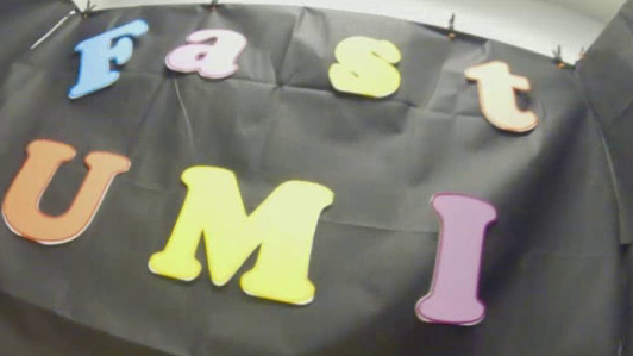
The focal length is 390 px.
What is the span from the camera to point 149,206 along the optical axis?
0.805 metres

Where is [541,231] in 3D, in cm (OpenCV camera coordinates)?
(53.6, 11.7, 77.1)

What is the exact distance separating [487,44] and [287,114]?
0.779 metres

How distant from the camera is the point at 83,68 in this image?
1016 mm

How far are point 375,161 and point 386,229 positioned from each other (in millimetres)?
197

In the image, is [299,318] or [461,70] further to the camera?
[461,70]

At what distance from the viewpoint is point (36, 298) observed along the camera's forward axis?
24.53 inches

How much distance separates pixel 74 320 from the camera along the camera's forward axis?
61.9 cm

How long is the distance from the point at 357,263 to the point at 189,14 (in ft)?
3.608

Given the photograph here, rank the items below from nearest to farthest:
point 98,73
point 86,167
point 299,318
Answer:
1. point 299,318
2. point 86,167
3. point 98,73

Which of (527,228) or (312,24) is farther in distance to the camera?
(312,24)

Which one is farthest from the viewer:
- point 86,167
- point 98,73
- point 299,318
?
point 98,73

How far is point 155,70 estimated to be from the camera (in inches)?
40.54

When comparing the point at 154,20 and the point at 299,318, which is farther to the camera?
the point at 154,20

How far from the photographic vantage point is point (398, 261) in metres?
0.749

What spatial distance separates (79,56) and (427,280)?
1.294 m

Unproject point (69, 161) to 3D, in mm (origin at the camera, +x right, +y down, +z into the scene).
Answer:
(-631, -73, 835)

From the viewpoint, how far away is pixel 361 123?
37.95 inches

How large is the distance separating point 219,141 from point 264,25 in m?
0.524

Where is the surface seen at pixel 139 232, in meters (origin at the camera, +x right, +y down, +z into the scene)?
(-0.387, 0.129, 0.763)

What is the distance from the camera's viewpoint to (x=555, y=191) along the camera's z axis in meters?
0.821

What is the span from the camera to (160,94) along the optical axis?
98.5 centimetres

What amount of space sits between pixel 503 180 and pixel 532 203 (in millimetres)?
95
